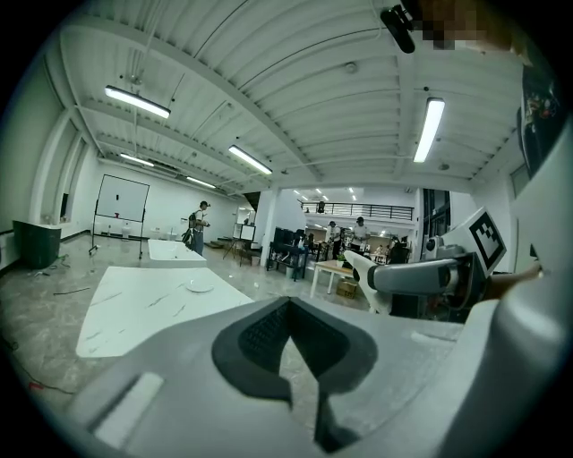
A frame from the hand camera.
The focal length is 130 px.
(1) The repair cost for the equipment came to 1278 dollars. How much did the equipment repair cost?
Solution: The repair cost 1278 dollars.
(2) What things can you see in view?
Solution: I can see white tables, a whiteboard on a stand, ceiling lights, a few people and a gripper.
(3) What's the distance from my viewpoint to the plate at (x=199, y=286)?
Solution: 2.1 ft
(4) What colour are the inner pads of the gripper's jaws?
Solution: The inner pads of the jaws are black.
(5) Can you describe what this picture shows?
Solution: It shows a wide, fisheye view of a large indoor workspace with white tables, strip lights overhead, some people in the background and a gripper up close.
